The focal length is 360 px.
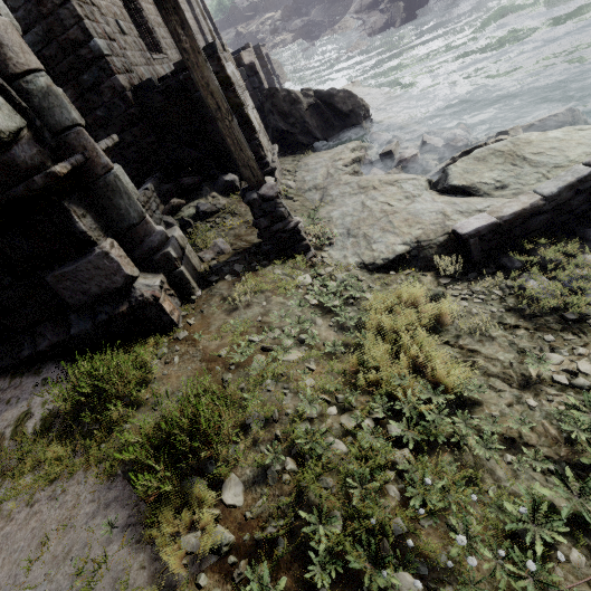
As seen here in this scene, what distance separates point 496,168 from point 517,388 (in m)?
4.93

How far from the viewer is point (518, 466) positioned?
9.80ft

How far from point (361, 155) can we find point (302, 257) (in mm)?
5635

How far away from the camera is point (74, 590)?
2699mm

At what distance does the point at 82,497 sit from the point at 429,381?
348 centimetres

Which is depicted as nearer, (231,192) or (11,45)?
(11,45)

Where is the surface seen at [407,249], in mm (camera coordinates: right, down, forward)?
(1756, -745, 5713)

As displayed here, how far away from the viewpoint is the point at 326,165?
399 inches

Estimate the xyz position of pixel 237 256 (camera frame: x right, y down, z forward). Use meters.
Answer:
(-1.02, -0.70, 6.14)

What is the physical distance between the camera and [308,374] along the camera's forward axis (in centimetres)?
385

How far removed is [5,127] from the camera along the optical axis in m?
3.39

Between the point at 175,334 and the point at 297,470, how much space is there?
8.14 feet

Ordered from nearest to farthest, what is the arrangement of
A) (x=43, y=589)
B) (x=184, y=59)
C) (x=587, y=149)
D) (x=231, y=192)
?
(x=43, y=589), (x=184, y=59), (x=587, y=149), (x=231, y=192)

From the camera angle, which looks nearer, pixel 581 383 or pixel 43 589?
pixel 43 589

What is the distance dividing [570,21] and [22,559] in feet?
85.4

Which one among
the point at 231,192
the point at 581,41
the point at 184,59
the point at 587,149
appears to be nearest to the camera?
the point at 184,59

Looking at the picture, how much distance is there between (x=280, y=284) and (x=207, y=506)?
304 centimetres

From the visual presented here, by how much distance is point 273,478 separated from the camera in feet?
10.2

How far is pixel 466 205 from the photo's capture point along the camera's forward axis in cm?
592

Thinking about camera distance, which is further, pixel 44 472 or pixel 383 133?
pixel 383 133

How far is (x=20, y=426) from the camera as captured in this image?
404 centimetres

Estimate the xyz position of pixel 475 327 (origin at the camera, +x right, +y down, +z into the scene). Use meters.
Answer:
(2.09, 0.36, 4.30)

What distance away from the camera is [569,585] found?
7.61ft
